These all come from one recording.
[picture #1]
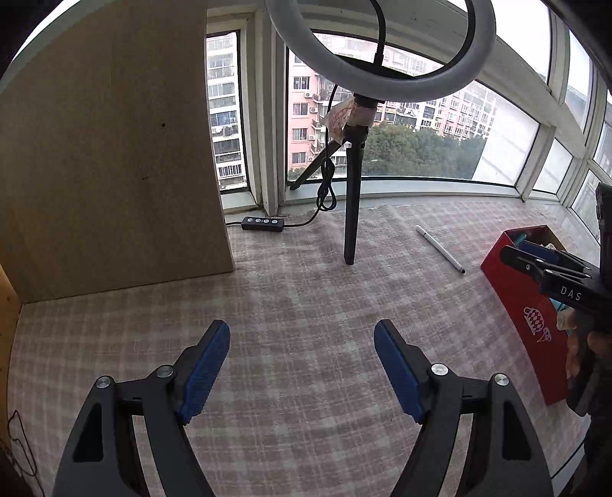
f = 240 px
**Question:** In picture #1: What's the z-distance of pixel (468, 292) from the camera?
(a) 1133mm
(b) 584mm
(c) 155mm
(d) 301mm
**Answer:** (d)

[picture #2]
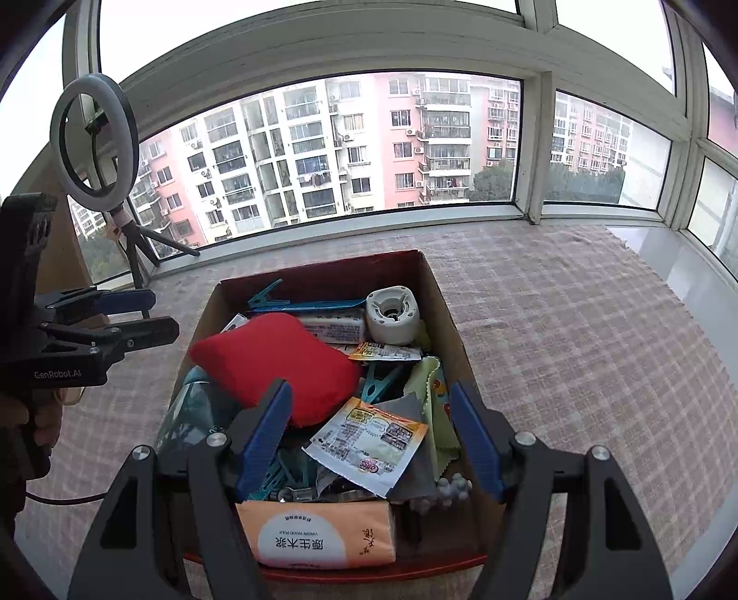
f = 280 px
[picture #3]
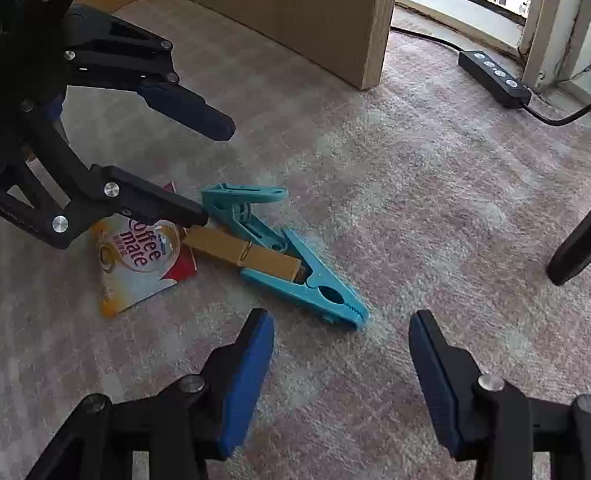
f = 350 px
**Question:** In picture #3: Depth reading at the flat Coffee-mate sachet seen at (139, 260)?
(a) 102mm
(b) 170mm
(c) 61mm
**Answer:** (b)

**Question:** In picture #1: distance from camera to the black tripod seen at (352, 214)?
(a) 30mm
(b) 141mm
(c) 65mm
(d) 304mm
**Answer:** (d)

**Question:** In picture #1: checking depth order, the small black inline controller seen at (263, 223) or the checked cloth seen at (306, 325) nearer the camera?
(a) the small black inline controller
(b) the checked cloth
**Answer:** (b)

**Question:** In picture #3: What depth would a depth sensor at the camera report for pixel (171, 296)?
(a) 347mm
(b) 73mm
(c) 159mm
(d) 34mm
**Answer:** (c)

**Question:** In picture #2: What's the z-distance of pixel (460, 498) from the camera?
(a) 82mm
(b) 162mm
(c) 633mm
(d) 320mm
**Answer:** (b)

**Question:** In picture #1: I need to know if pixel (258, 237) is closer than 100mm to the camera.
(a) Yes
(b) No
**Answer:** (b)

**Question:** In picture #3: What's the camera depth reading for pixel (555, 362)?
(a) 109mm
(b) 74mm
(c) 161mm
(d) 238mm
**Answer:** (a)

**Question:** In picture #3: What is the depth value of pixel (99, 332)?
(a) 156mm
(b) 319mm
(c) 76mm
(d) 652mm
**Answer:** (a)

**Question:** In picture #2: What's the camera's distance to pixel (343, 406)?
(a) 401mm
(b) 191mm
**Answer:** (b)

